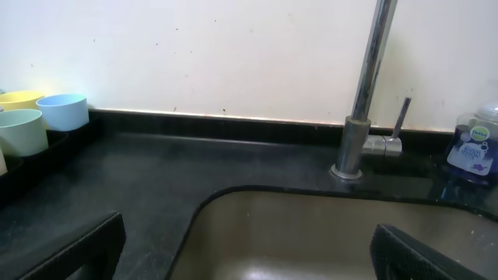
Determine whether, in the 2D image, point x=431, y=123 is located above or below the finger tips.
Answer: above
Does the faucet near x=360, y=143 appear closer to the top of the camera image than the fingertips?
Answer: yes
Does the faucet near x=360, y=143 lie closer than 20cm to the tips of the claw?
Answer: no
